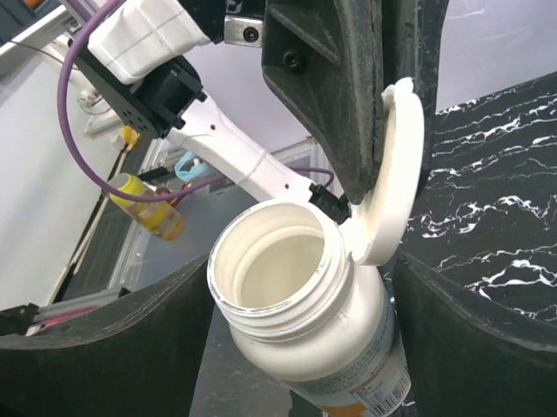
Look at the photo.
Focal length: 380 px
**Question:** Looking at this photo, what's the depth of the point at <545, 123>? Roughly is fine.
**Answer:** 23 inches.

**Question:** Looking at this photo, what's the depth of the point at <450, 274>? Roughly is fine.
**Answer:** 20 inches.

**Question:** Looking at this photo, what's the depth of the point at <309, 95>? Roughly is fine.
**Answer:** 5 inches.

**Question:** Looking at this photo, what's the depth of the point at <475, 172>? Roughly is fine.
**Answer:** 23 inches.

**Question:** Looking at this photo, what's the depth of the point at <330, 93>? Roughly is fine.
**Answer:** 4 inches.

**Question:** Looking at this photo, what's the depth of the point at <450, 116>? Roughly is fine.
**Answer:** 27 inches.

